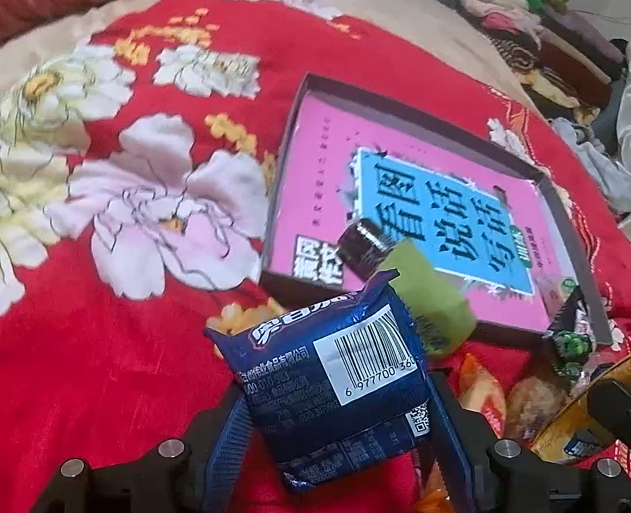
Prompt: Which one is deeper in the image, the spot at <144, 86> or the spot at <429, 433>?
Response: The spot at <144, 86>

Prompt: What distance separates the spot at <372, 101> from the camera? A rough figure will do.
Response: ~324 millimetres

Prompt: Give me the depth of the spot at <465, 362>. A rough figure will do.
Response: ~193 millimetres

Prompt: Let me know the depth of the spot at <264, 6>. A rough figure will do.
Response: ~449 millimetres

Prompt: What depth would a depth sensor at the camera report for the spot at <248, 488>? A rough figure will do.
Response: ~134 millimetres

